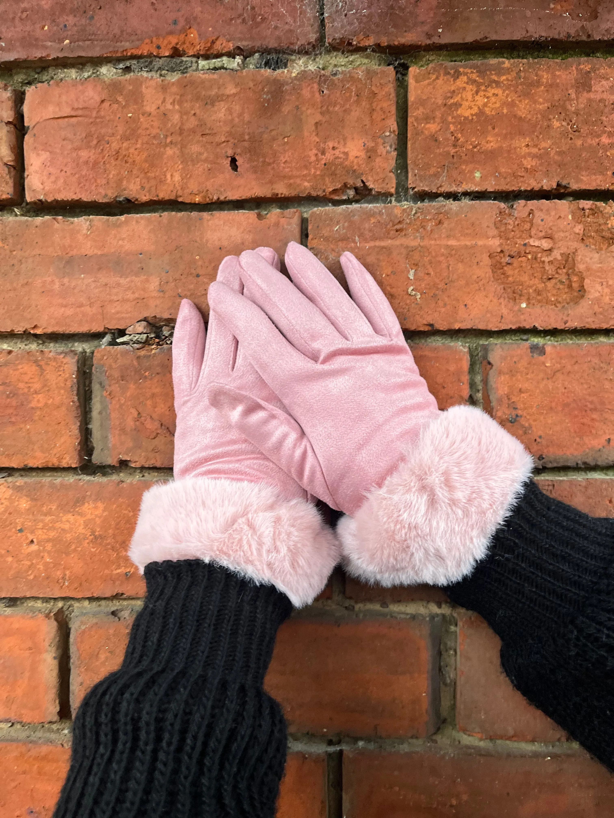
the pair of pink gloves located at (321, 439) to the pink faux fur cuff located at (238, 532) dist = 67 millimetres
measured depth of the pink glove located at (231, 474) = 346 millimetres
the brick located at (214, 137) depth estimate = 361 millimetres
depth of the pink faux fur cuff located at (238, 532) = 317 millimetres
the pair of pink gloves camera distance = 333 millimetres
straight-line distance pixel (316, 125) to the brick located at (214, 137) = 62 millimetres
